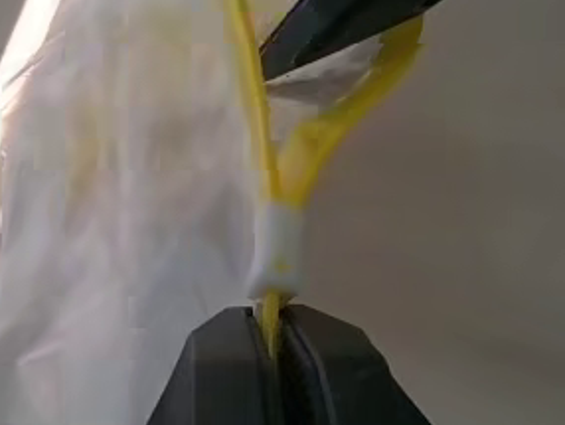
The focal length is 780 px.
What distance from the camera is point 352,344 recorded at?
0.081 meters

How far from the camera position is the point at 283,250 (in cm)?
9.9

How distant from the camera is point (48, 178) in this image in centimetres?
24.8

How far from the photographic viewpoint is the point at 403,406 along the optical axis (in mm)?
74

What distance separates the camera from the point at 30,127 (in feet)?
0.897

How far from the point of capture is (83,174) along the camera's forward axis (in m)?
0.235

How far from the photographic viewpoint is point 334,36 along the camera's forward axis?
0.523 feet

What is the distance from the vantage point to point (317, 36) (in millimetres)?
160
